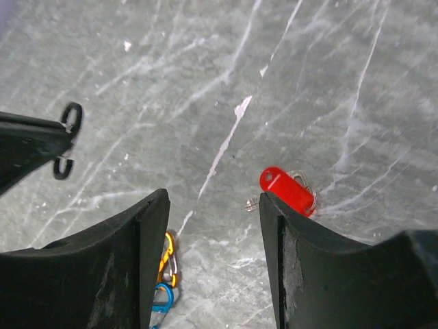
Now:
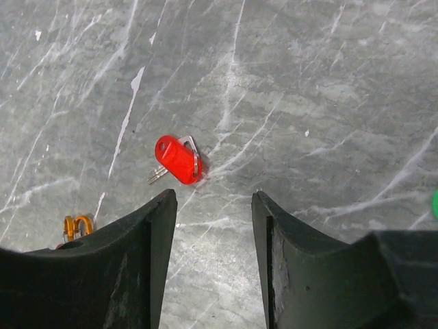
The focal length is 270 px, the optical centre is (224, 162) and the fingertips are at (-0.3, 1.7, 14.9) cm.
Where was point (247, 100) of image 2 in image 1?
[369, 147]
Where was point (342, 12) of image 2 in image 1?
out of view
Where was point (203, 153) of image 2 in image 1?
[314, 189]
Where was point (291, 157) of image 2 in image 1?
[416, 209]
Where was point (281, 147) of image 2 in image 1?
[405, 197]
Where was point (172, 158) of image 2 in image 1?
[281, 190]
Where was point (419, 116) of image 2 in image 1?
out of view
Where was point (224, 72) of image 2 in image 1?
[345, 117]
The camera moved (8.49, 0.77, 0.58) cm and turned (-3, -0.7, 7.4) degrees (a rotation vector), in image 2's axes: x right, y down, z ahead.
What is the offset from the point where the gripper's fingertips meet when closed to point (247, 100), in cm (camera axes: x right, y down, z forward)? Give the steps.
Same point in image 1: (369, 147)
Lens distortion: small
With the camera's turn undone = (369, 147) rotated by (3, 0.7, -7.4) degrees = (370, 114)
Shift in x = 370 - 247 = 123 px
Pixels from centre = 370 - 224 = 146 px
Depth = (focal length * move right - pixels from centre * move ahead) / shift = (270 * 8.49 - 146 * 0.58) / 123 = (2292.3 - 84.68) / 123 = 2207.62 / 123 = 17.9 cm
Right of the camera = (x - centre x) * depth / focal length = (247 - 224) * 17.9 / 270 = 1.5 cm
Down from the camera = (y - centre y) * depth / focal length = (100 - 162) * 17.9 / 270 = -4.1 cm
Offset = (right, down, depth) - fingertips = (1.5, -4.1, 17.9) - (-0.3, 1.7, 14.9) = (1.8, -5.8, 3.0) cm
Between the fingers? no
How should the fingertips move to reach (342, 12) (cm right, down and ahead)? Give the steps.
Same point in image 1: out of view, so can't triangulate
Depth by eye: about 15.4 cm
Right of the camera: about 6.8 cm
Down from the camera: about -8.7 cm
Offset = (right, down, depth) - fingertips = (6.8, -8.7, 15.4) - (-0.3, 1.7, 14.9) = (7.1, -10.4, 0.5) cm
Between the fingers? no
